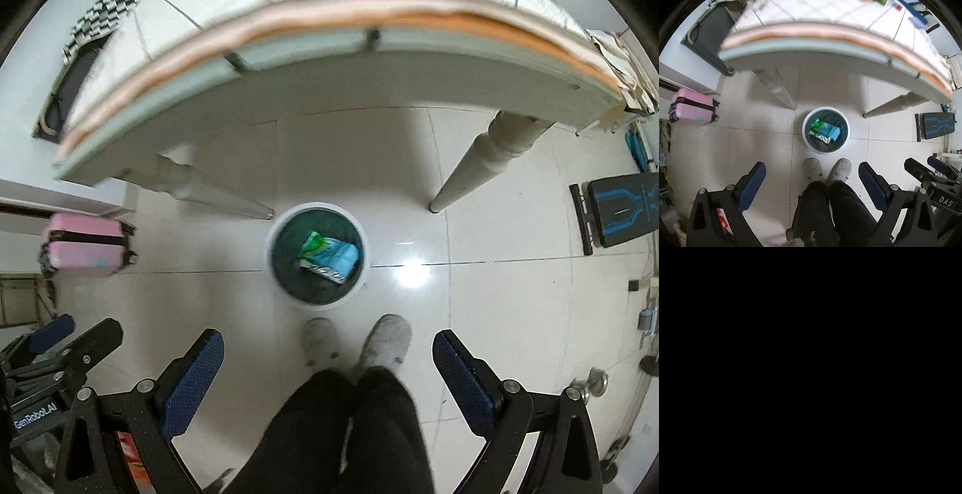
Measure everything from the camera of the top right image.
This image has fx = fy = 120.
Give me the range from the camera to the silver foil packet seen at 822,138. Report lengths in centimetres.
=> 72.1 cm, roughly.
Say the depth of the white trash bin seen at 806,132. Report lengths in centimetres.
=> 66.7 cm or so.
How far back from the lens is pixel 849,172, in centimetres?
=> Estimated at 83.6 cm.
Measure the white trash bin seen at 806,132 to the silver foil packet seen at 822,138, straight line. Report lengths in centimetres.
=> My estimate is 11.9 cm.
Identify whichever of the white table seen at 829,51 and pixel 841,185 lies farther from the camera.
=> My answer is pixel 841,185.
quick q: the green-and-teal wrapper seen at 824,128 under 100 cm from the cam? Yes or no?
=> Yes.
